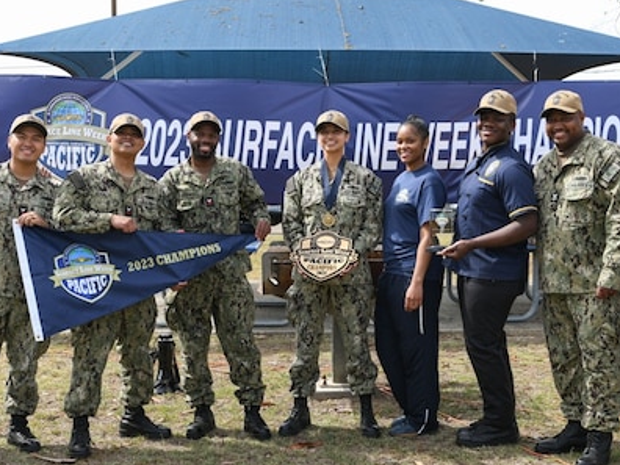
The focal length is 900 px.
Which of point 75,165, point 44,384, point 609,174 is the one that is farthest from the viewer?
point 75,165

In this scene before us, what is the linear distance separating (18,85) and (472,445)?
502cm

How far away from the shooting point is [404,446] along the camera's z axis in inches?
195

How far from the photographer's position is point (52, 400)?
6.02 metres

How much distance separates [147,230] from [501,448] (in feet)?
7.45

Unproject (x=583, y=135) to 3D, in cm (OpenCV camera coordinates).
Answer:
(136, -48, 450)

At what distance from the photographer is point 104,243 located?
4.84 metres

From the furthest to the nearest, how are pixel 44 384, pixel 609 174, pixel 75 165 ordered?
pixel 75 165 > pixel 44 384 > pixel 609 174

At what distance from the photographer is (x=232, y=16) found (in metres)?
9.72

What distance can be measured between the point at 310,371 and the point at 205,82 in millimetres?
3662

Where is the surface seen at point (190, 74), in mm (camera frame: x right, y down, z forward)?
(-1342, -1771, 10128)

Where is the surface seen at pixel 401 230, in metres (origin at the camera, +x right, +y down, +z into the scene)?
(0.51, -0.01, 5.00)

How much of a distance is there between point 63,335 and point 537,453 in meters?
4.91

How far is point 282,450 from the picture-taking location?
4917 mm

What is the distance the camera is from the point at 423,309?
197 inches

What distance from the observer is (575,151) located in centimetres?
447

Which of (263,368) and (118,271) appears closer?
(118,271)

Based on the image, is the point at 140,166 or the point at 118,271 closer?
the point at 118,271

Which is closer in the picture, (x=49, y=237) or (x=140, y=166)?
(x=49, y=237)

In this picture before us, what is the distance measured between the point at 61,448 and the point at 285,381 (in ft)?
6.83

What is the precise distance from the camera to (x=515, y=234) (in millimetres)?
4512

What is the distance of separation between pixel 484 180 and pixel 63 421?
2912mm

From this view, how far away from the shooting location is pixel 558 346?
465 centimetres
